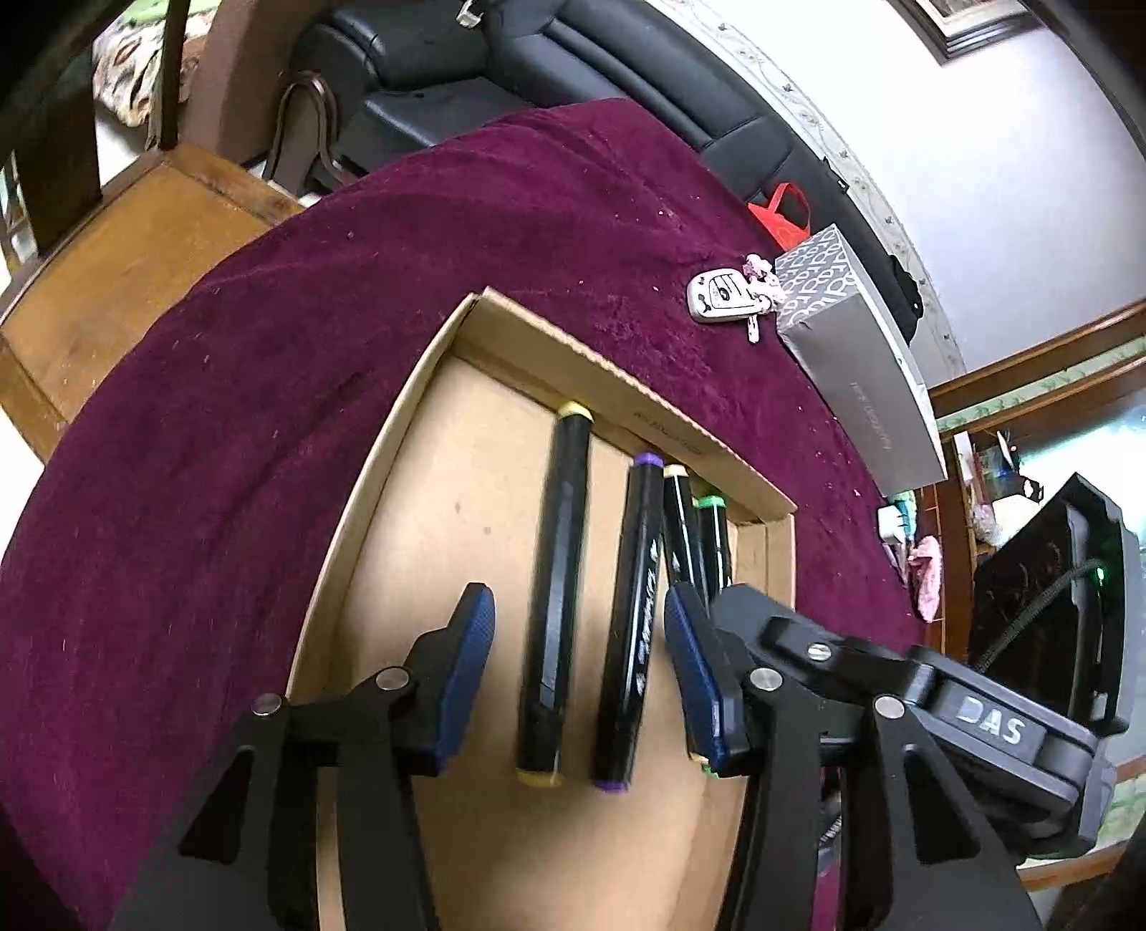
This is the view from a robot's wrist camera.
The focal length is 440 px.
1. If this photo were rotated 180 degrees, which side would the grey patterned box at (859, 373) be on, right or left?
Left.
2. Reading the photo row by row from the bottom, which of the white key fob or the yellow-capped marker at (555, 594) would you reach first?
The yellow-capped marker.
